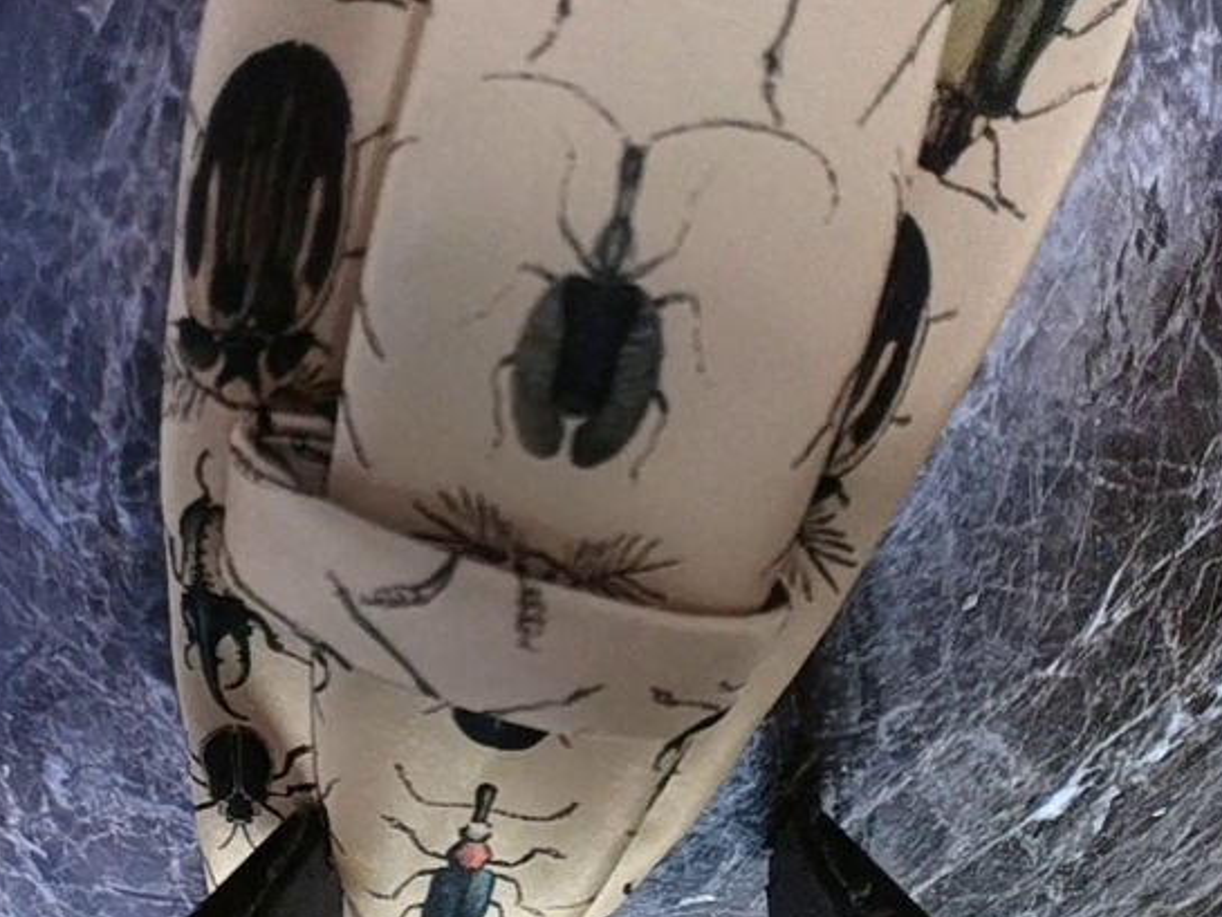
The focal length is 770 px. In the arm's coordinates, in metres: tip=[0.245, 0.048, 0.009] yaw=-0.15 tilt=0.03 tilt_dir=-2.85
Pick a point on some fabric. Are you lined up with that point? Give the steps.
Fabric: pixel (606, 247)
Spot straight below the gripper: (555, 853)
Offset right in the picture ≈ 0.004 m
Offset up in the picture ≈ 0.080 m
Picture right, in the arm's axes = (cos(yaw), sin(yaw)) = (cos(-0.15), sin(-0.15)) = (0.989, -0.149)
Picture up, in the arm's axes = (-sin(yaw), cos(yaw)) = (0.149, 0.989)
Move = offset right · picture right + offset up · picture up = 0.004 · (0.989, -0.149) + 0.080 · (0.149, 0.989) = (0.016, 0.079) m
Goal = tip + move = (0.245, 0.048) + (0.016, 0.079) = (0.261, 0.127) m
Length of the move = √(0.016² + 0.079²) = 0.081 m
Lined up (within 0.02 m)? 0.081 ≥ 0.02, so no
